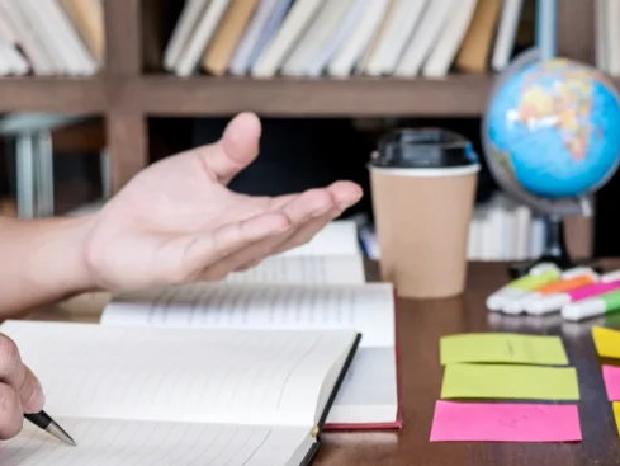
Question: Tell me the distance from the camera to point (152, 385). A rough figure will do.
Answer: 92 centimeters

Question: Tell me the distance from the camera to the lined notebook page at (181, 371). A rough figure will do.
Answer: 94 centimeters

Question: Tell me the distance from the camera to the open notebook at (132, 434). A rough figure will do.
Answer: 87 centimeters

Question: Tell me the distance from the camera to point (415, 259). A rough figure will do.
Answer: 120 centimeters

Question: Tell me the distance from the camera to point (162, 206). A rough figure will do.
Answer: 107 centimeters

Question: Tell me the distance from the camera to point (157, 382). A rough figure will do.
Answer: 92 centimeters

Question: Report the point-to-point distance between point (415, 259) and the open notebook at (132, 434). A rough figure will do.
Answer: 37 centimeters

